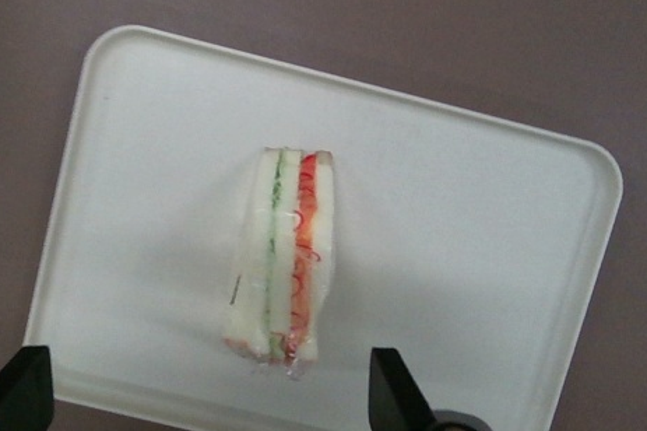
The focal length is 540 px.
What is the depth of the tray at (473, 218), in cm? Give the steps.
Real size ≈ 38.5 cm
Edges: (54, 201), (578, 332)
Size in the image = sqrt((578 - 54)^2 + (332 - 201)^2) = 540 px
Depth = focal length * real size / size in the image = 540 * 38.5 / 540 = 38.5 cm
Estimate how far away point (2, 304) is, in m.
0.39
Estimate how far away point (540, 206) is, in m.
0.38
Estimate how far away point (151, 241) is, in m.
0.38
